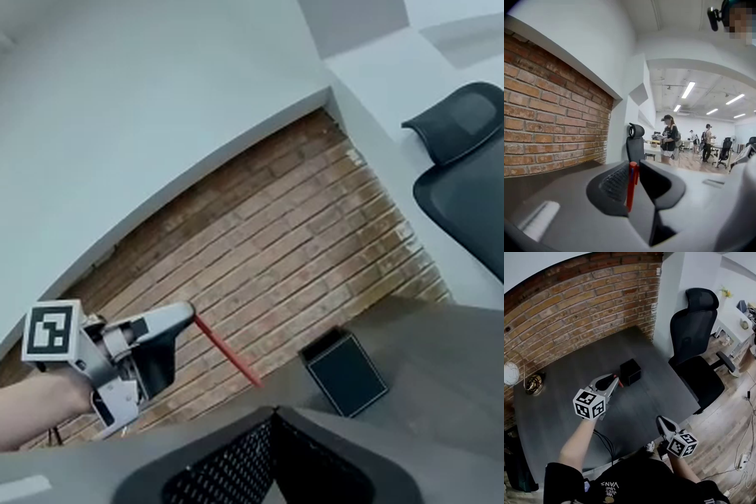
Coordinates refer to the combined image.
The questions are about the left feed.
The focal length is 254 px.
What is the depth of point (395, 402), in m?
0.337
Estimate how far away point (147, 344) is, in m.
0.265
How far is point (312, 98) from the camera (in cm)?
70.4
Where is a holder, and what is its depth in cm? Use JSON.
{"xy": [344, 373], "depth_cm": 36.7}
